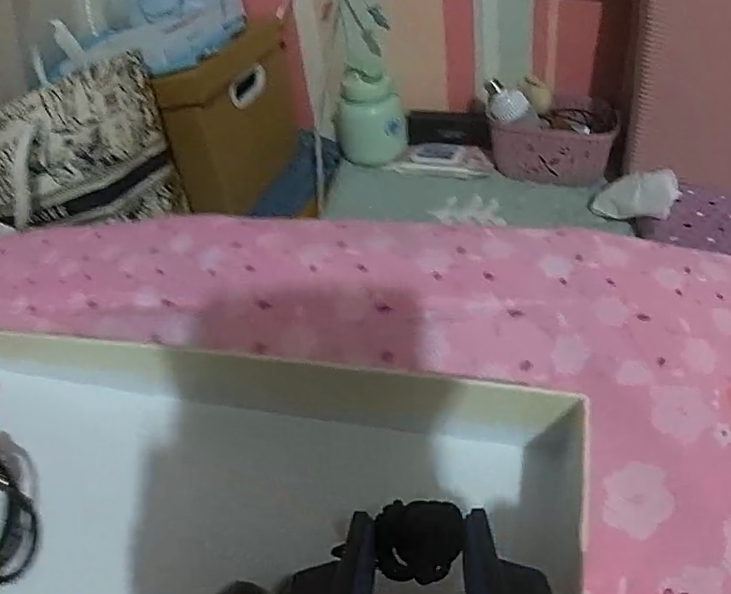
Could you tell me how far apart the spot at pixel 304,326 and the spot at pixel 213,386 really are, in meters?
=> My estimate is 0.045 m.
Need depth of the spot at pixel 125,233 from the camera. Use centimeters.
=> Close to 28.7 cm.
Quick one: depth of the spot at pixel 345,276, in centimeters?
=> Looks like 22.4 cm.
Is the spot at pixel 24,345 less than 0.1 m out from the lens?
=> no
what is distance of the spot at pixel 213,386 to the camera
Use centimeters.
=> 18.7 cm.
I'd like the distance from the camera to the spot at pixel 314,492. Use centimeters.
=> It's about 16.8 cm away.
